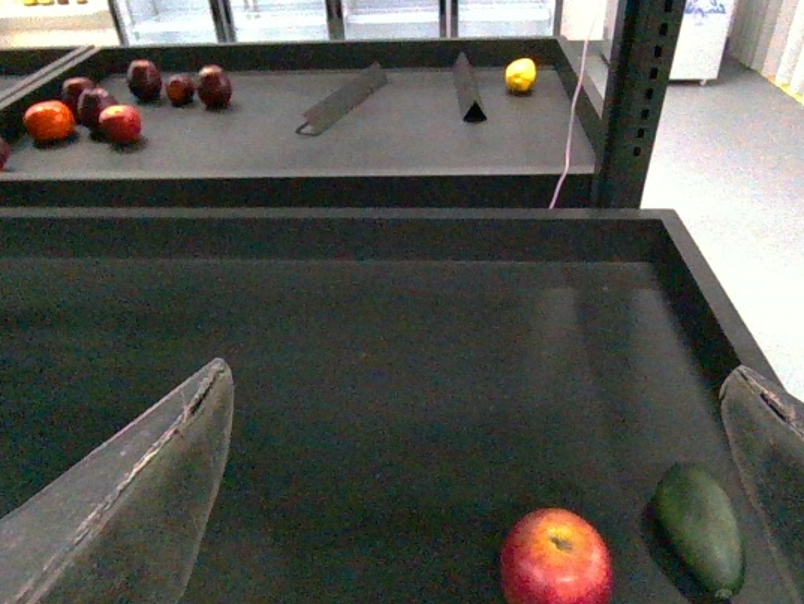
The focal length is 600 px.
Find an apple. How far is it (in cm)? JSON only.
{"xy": [556, 559], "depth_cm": 40.8}
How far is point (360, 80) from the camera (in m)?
1.334
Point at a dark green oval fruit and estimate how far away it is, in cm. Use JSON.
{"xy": [698, 526], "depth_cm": 45.0}
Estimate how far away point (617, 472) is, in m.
0.532
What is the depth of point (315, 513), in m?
0.508
